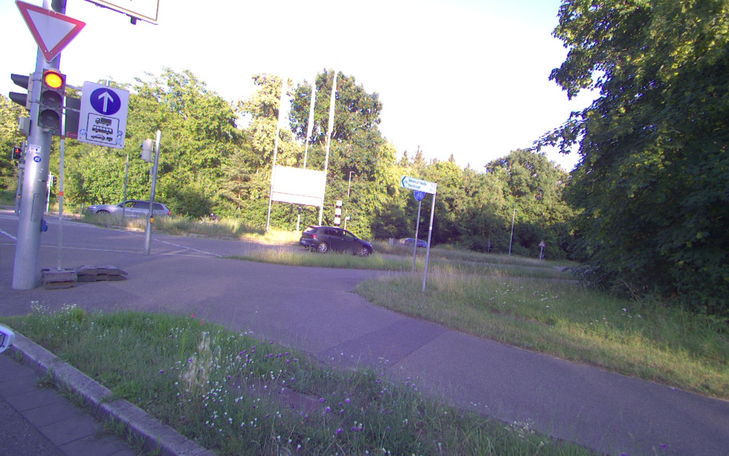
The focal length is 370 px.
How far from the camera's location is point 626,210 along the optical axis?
969 centimetres

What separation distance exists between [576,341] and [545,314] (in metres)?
2.13

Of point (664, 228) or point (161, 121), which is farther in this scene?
point (161, 121)

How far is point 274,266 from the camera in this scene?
11.8 meters

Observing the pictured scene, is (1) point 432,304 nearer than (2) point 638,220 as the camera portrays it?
Yes

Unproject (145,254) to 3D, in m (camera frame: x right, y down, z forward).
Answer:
(-6.40, 0.46, 10.84)

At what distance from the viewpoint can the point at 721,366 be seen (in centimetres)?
533

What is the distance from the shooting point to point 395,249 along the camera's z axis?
2734 cm

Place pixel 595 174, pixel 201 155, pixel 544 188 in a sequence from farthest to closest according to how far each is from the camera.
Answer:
pixel 544 188, pixel 201 155, pixel 595 174

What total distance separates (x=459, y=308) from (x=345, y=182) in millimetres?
41731

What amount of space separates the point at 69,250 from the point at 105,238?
437cm

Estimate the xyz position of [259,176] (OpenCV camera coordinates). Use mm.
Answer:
(-13059, -7304, 46031)

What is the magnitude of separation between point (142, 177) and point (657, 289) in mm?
43977

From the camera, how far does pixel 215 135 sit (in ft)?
161

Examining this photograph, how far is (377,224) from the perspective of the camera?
50535 mm

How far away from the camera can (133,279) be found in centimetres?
723

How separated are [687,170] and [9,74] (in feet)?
39.0

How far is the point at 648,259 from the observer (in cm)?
913

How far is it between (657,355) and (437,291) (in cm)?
427

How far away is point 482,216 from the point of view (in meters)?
62.5

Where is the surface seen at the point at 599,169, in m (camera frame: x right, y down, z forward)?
(5.53, -1.56, 8.87)

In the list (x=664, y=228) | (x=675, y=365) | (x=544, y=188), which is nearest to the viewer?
(x=675, y=365)

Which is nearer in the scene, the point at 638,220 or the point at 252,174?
the point at 638,220
